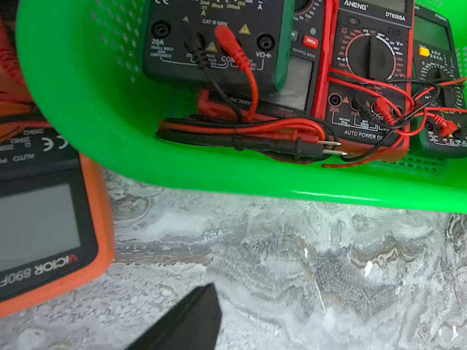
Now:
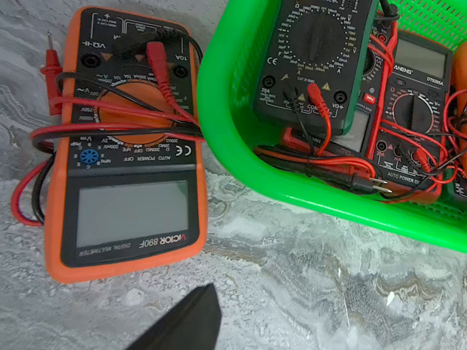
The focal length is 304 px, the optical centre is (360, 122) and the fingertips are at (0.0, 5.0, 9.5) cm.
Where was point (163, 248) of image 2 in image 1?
[47, 277]
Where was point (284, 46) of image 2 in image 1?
out of view
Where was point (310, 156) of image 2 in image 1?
[238, 123]
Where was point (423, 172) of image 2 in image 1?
[386, 125]
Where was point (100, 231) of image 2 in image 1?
out of view
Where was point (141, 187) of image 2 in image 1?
out of view
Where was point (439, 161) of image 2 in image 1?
[404, 111]
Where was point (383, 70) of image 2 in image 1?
[325, 4]
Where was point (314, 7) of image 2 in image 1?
out of view
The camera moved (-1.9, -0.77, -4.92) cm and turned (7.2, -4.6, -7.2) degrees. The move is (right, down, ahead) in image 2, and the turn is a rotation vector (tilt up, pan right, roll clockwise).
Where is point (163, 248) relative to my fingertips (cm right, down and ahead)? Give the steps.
Match in image 1: (47, 277)
Lens distortion: small
Without the rotation = (47, 277) rotated by (-7.2, 4.6, 7.2) degrees = (58, 274)
Disparity in x = 58 − 163 = -105 px
Pixels from centre = 58 − 360 = -302 px
Depth = (focal length × move right − pixels from centre × move ahead) / disparity = (304 × (-1.9) − (-302) × (-4.92)) / (-105) = (-577.6 − 1485.84) / (-105) = -2063.44 / (-105) = 19.7 cm
Right of the camera ≈ -12.8 cm
Down from the camera ≈ 7.6 cm
From the fingertips = (right, down, depth) − fingertips = (-12.8, 7.6, 19.7) − (0.0, 5.0, 9.5) = (-12.8, 2.6, 10.2) cm
Would closing now pinch that exact spot? no
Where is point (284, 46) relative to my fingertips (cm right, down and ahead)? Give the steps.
Match in image 1: out of view, so can't triangulate
Depth ≈ 23.6 cm
Right of the camera ≈ -6.0 cm
Down from the camera ≈ -5.6 cm
From the fingertips = (right, down, depth) − fingertips = (-6.0, -5.6, 23.6) − (0.0, 5.0, 9.5) = (-6.0, -10.6, 14.1) cm
Would closing now pinch that exact spot? no
